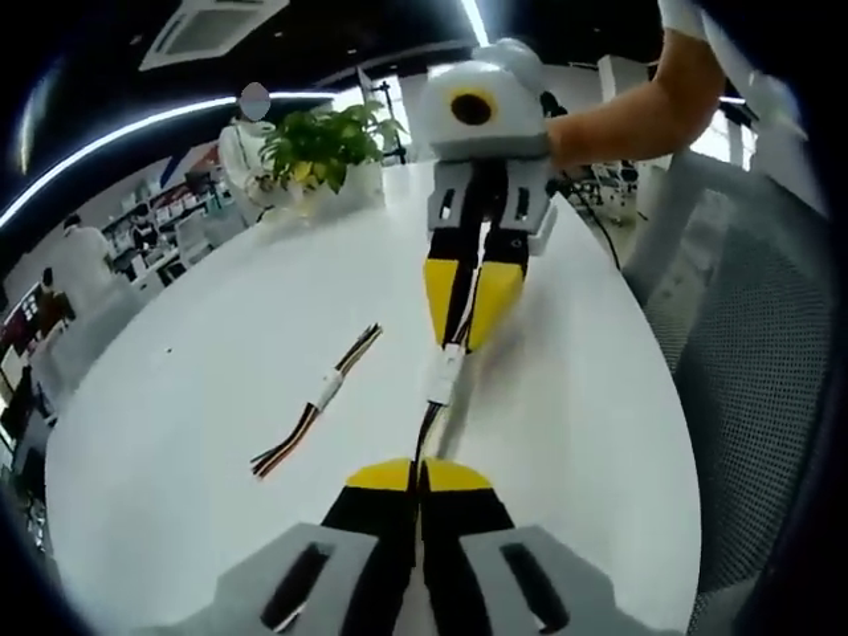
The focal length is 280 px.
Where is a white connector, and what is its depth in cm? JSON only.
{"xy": [448, 365], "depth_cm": 13.6}
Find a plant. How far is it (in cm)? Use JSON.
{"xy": [310, 149], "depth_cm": 52.3}
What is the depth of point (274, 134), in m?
0.524
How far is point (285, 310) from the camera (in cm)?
30.8
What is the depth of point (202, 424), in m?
0.182
